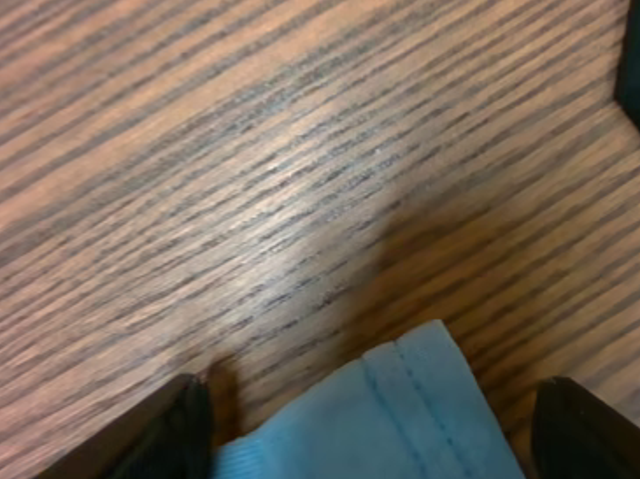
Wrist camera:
Where along the depth axis is the blue cloth at (384, 444), counting from the camera?
A. 9 centimetres B. 17 centimetres

A

